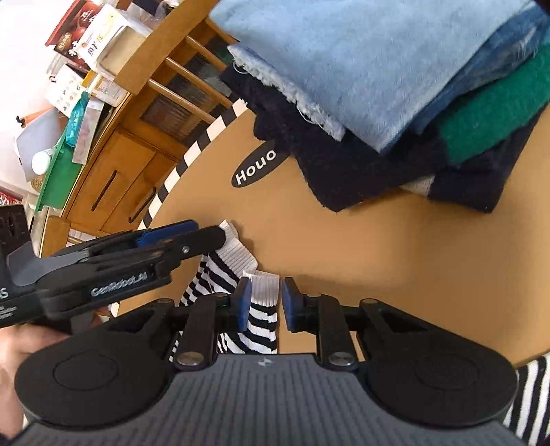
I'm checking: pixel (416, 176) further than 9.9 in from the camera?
no

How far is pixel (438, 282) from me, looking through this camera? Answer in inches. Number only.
4.5

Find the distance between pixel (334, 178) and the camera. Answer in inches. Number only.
5.1

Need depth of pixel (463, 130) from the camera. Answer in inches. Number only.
3.4

